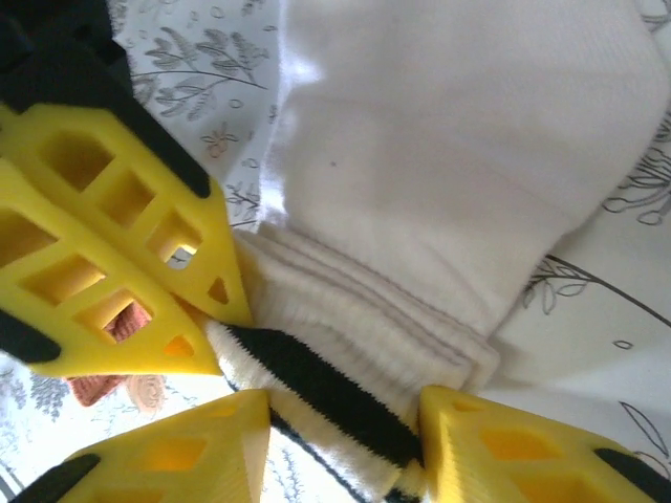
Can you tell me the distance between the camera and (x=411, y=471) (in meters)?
0.081

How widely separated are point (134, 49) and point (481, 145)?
163 mm

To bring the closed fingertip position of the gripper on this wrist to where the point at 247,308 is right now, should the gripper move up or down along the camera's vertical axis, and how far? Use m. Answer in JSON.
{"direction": "up", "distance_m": 0.022}

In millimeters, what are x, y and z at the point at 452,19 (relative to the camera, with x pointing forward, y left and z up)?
(100, -28, 57)

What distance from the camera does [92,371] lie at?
0.257 ft

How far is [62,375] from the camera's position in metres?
0.076

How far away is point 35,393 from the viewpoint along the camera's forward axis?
0.782 ft

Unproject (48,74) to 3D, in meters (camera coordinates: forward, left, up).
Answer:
(0.075, 0.053, 0.033)

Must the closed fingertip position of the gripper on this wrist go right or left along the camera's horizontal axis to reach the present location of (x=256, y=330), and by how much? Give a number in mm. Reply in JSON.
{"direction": "left", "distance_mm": 20}

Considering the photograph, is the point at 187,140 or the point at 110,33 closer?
the point at 110,33

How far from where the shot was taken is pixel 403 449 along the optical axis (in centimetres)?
8.2

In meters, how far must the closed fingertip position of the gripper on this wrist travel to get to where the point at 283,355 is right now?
0.019

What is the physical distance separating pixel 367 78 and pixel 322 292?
5.9cm

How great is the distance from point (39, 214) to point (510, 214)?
95 mm

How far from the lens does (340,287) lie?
0.316 ft

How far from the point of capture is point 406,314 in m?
0.094

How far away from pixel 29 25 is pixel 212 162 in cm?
7.8

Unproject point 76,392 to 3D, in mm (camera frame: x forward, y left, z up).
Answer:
(187, 121, -65)

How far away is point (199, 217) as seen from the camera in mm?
92

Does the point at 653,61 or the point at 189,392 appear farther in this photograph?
the point at 189,392

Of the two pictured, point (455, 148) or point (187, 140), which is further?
point (187, 140)

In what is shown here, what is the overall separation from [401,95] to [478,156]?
2.6 cm

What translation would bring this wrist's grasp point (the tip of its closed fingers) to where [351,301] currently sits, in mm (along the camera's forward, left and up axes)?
(1, -2, 24)

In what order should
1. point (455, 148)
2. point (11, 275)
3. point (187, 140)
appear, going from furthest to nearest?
point (187, 140)
point (455, 148)
point (11, 275)

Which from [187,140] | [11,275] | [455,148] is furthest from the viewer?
[187,140]

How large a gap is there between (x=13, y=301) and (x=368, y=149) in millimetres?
82

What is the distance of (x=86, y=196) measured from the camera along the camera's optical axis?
0.078 metres
